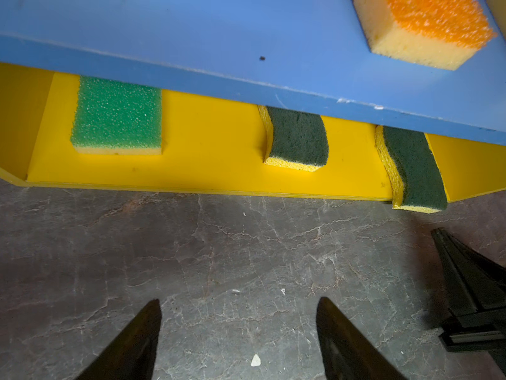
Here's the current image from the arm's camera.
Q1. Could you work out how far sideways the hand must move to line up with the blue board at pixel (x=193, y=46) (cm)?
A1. Left by 1.8 cm.

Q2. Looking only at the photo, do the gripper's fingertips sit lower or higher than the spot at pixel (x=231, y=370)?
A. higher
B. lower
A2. A. higher

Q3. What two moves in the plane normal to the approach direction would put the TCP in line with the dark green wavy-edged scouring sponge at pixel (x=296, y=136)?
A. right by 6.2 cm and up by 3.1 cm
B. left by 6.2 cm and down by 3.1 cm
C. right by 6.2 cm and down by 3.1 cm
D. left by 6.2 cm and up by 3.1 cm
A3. A. right by 6.2 cm and up by 3.1 cm

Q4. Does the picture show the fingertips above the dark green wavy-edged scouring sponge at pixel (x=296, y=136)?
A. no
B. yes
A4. A. no

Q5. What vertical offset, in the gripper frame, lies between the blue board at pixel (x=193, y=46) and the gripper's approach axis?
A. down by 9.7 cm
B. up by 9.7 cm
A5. B. up by 9.7 cm

